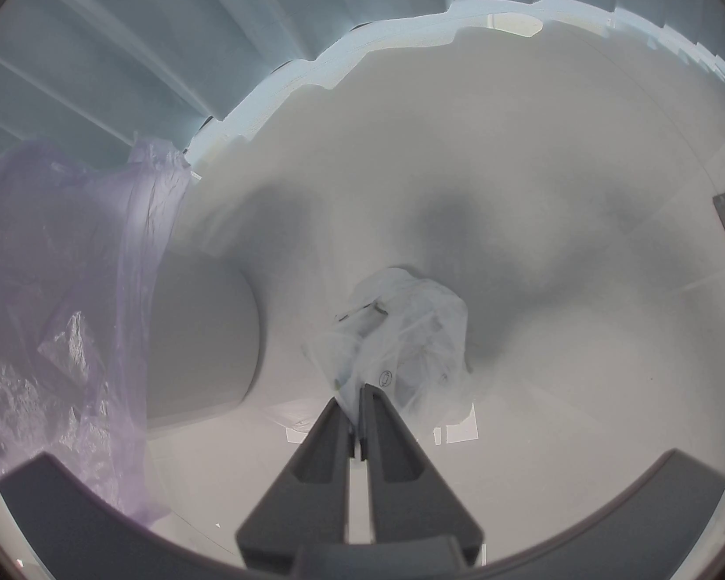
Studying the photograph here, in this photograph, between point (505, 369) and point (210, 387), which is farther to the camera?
point (210, 387)

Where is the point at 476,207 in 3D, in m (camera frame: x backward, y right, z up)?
(-0.164, 0.091, 0.065)

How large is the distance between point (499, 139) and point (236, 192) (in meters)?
0.34

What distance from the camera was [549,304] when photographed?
0.430ft

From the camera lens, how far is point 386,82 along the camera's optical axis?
0.23 metres

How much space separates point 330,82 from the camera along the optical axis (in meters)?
0.28

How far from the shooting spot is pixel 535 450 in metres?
0.11

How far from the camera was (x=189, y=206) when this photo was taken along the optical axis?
365 mm

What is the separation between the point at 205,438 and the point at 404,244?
1.112ft

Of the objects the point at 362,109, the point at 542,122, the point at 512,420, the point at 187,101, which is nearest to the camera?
the point at 512,420

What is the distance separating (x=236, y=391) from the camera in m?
0.20

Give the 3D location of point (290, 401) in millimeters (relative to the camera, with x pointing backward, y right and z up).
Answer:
(-193, -66, -103)

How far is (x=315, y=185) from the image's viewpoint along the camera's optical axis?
0.23 m

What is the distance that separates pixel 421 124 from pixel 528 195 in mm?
132

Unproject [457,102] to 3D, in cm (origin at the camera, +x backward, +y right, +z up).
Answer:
(-18.8, 10.3, 20.1)

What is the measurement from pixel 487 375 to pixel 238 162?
1.457ft

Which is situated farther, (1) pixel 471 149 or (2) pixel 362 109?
(2) pixel 362 109

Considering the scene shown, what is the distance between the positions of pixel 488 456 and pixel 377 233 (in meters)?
0.19

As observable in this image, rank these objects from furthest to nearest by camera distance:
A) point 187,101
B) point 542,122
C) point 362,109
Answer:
point 187,101 > point 362,109 > point 542,122

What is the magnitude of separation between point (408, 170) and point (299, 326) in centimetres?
17.7

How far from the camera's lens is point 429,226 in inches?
6.93

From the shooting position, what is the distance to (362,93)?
9.67 inches
